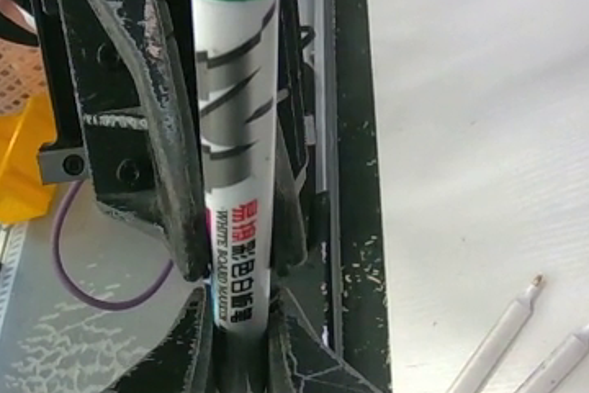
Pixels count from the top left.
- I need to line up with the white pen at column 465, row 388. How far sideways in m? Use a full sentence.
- The side-to-side move that centers the gripper on the white pen at column 465, row 388 is 0.128 m to the right.
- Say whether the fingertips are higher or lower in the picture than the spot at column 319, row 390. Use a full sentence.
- In the picture, the fingertips appear higher than the spot at column 319, row 390.
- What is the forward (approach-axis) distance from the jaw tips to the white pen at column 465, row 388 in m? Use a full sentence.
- The fingertips would draw level with the white pen at column 465, row 388 after a forward move of 0.079 m.
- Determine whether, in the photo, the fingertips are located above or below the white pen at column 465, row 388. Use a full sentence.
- In the photo, the fingertips are above the white pen at column 465, row 388.
